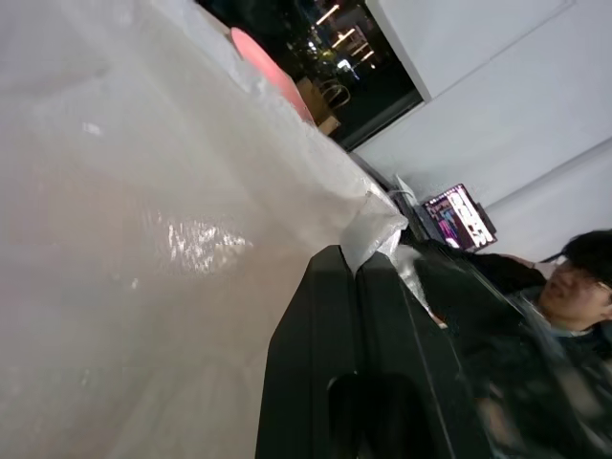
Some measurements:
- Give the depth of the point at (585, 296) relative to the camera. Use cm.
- 87 centimetres
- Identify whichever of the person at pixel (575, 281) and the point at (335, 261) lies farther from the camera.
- the person at pixel (575, 281)
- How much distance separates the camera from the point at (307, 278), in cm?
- 8 centimetres
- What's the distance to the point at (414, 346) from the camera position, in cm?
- 6 centimetres
